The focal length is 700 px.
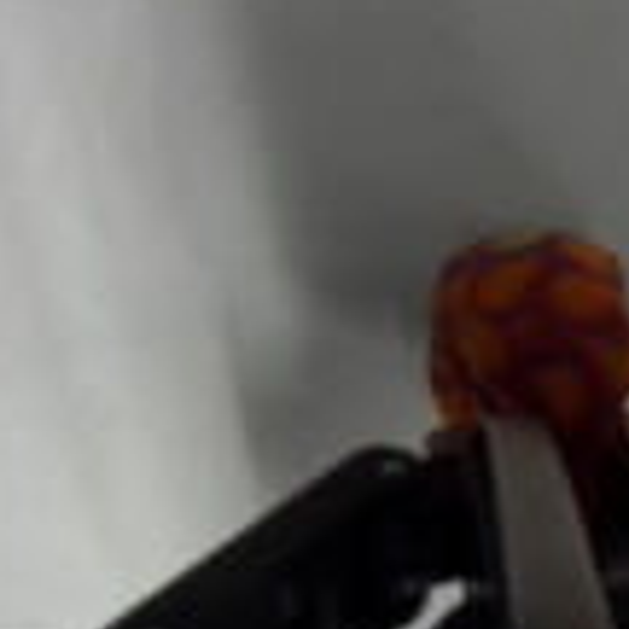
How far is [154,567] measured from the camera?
0.664ft

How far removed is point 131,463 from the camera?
0.19 m

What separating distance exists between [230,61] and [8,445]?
11.6 cm

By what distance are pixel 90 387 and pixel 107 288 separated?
2.8 centimetres

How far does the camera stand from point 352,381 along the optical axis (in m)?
0.18

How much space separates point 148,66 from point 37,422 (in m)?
0.10

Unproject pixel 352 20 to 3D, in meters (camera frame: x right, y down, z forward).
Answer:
(0.008, -0.063, 0.150)

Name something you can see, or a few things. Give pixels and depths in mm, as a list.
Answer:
- red ball [532,334]: 119 mm

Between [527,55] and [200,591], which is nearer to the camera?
[200,591]

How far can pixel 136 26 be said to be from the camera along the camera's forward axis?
0.515ft

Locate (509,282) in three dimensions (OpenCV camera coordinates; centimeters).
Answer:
(3.6, -0.6, 12.9)

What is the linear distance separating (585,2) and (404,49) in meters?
0.04

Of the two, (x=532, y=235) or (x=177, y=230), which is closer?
(x=532, y=235)

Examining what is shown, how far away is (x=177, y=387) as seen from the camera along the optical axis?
0.603 feet

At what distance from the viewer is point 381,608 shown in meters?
0.10

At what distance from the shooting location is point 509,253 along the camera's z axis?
5.34 inches

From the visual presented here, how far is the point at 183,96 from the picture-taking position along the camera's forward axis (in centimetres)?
16.0

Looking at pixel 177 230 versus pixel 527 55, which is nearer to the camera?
pixel 527 55
